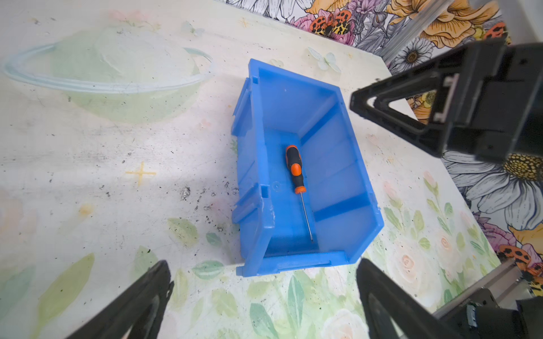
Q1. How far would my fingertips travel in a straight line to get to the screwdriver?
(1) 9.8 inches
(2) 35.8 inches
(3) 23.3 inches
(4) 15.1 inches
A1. (1)

